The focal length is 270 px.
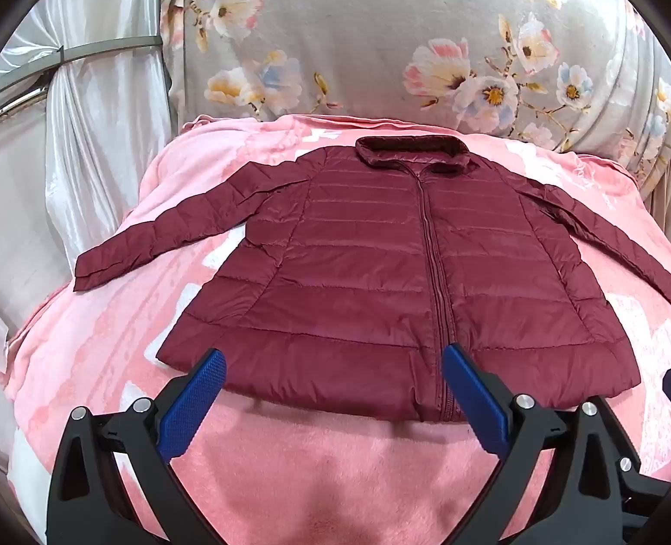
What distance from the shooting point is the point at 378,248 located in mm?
295

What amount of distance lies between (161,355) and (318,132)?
2.115ft

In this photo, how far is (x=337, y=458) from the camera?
156mm

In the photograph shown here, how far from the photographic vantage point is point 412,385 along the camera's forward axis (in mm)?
163

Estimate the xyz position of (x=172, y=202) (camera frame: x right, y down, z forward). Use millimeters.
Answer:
(-341, -145, 468)

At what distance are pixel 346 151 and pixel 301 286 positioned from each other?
37.4cm

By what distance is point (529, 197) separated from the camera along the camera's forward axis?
1.230ft

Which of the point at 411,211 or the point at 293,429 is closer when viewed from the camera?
the point at 293,429

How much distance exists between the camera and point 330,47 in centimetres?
47.3

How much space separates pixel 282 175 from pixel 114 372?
41.0cm

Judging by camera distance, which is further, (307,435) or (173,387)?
(307,435)

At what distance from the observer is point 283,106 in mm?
641

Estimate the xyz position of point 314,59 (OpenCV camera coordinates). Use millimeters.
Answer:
(-50, -532, 505)

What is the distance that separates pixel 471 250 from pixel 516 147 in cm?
55.6

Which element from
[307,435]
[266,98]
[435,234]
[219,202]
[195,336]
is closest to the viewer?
[307,435]

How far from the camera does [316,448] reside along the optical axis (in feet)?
0.534

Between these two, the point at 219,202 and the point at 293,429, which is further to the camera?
the point at 219,202

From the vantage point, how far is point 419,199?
38.6 centimetres

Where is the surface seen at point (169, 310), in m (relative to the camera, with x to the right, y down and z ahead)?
(-0.195, 0.045, 0.267)

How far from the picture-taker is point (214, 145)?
529mm

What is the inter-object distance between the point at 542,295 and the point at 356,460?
0.773ft

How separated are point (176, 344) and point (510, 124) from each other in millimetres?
908

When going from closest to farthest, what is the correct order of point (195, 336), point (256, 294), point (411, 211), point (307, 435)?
point (307, 435), point (195, 336), point (256, 294), point (411, 211)
